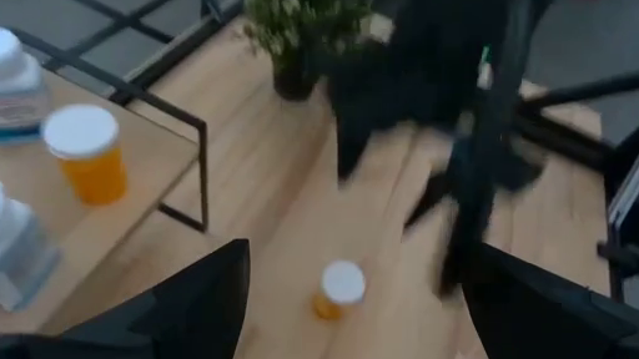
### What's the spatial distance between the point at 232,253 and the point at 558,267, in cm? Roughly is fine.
59

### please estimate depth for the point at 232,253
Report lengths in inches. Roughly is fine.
4

